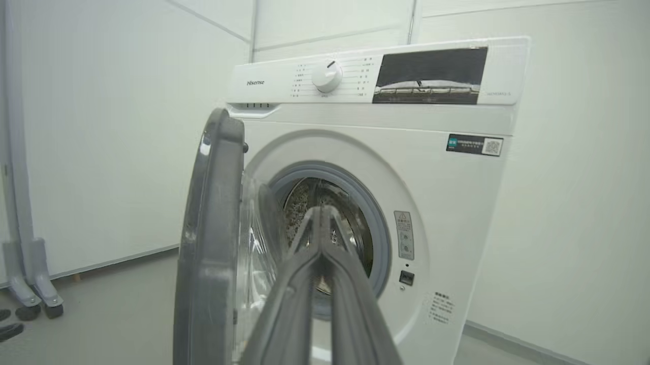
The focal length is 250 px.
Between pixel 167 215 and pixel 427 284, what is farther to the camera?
pixel 167 215

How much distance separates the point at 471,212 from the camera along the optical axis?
1.101 feet

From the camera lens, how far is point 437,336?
0.371 metres

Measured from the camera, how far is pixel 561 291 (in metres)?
0.791

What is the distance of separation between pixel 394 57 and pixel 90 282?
4.653 feet

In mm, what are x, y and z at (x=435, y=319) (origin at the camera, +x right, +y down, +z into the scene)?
(167, 207, 369)

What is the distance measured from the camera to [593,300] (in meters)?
0.753

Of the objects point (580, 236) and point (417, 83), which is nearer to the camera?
point (417, 83)

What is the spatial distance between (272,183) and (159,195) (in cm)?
96.2

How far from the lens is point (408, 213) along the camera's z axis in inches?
15.38

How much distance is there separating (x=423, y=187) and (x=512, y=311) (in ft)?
2.802

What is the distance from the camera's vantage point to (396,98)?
1.167 feet

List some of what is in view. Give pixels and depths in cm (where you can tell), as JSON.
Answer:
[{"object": "gasket", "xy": [380, 223], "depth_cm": 41.6}, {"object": "drum", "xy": [305, 203]}]

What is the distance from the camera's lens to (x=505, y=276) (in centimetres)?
85.4

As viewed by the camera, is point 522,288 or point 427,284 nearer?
point 427,284

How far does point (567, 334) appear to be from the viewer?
0.792 metres

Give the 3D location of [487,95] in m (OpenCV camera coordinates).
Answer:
(0.198, -0.103, 0.301)

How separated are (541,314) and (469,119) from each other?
3.028 feet
